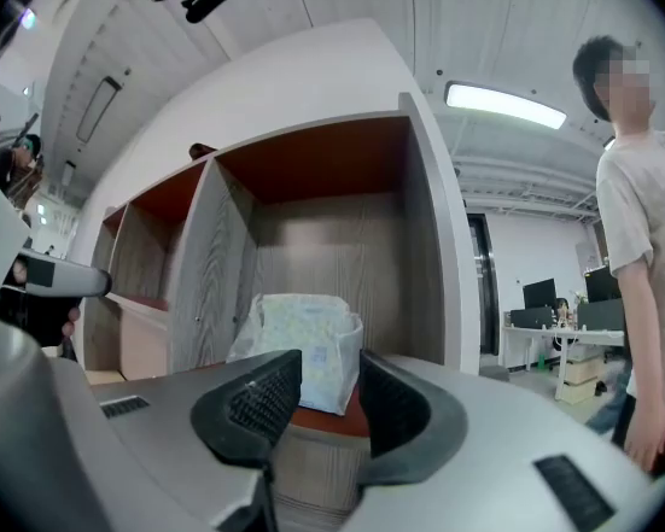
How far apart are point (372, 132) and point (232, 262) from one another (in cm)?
25.3

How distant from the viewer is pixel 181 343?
0.525 ft

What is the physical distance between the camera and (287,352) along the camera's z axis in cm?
10.1

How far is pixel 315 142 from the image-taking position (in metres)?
0.18

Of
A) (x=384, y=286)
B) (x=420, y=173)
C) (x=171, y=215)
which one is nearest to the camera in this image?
(x=420, y=173)

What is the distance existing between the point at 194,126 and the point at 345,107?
2.206ft

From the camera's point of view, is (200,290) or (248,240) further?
(248,240)

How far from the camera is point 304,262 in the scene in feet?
0.93

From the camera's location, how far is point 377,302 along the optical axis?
9.64 inches

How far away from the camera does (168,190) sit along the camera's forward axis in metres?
0.25

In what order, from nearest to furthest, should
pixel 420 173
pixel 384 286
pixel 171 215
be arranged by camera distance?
pixel 420 173
pixel 384 286
pixel 171 215

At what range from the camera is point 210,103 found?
56.9 cm

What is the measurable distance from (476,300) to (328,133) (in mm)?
279

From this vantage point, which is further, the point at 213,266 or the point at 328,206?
the point at 328,206

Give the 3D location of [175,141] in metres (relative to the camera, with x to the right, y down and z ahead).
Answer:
(-0.690, -0.547, 0.546)

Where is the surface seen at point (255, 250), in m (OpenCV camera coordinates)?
(-0.136, -0.027, 0.305)

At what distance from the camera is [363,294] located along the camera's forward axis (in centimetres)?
25.1

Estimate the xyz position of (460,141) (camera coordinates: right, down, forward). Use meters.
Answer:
(1.145, -1.085, 1.234)

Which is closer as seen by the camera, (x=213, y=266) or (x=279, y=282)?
(x=213, y=266)

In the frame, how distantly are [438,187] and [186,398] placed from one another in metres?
0.18

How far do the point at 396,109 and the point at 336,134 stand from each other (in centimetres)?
29.6

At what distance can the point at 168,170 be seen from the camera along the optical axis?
48.4 cm

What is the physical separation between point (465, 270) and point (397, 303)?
10.7cm
